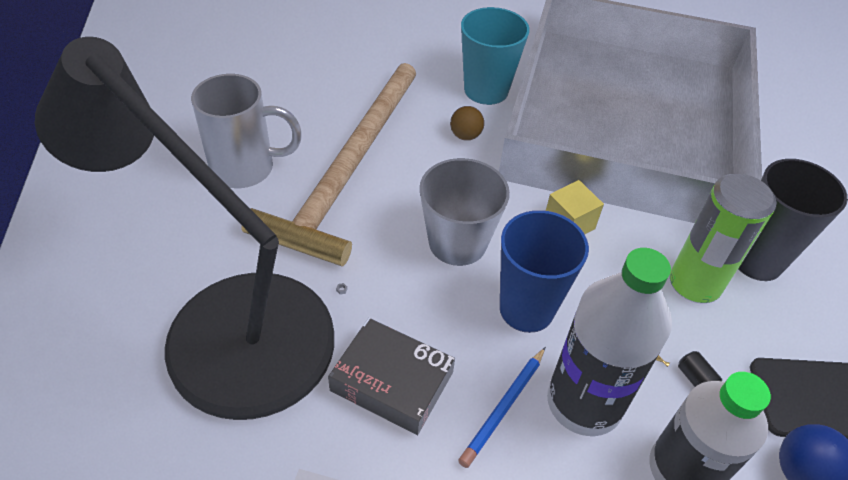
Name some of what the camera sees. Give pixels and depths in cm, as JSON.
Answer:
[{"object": "block", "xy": [577, 205], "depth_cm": 73.4}]

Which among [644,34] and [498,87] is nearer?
[498,87]

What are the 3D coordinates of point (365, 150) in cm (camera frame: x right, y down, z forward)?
(-6.5, -10.0, 80.6)

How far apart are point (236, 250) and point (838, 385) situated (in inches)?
22.82

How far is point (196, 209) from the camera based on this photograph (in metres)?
0.760

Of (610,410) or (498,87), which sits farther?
(498,87)

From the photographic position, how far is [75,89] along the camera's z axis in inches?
20.06

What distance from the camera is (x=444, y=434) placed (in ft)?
2.006

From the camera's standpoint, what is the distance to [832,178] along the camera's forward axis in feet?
2.213

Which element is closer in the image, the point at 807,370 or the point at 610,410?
the point at 610,410

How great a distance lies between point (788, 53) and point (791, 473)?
63.9 centimetres

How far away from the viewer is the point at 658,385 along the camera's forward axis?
25.62 inches

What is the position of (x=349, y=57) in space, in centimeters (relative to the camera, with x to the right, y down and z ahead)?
(-9.7, -23.7, 93.8)

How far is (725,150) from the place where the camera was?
851mm

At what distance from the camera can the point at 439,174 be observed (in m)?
0.713

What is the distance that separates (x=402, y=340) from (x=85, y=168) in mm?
295

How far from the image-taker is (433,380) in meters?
0.613

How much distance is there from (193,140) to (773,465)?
0.671 meters
